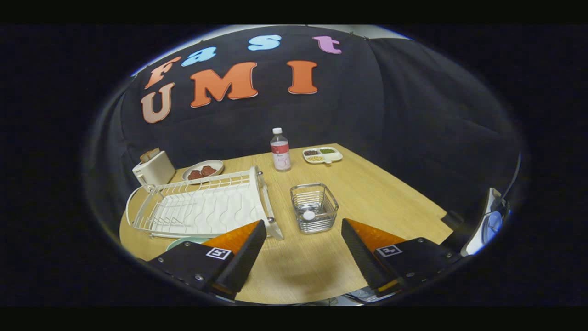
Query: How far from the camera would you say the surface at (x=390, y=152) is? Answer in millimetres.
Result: 818
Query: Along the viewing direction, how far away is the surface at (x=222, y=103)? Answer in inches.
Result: 23.0
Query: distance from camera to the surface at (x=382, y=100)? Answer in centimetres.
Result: 72.7
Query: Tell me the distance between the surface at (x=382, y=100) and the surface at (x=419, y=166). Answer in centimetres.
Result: 50.1
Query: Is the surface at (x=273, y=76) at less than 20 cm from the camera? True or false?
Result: false
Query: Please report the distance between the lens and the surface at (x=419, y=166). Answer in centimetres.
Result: 63.4
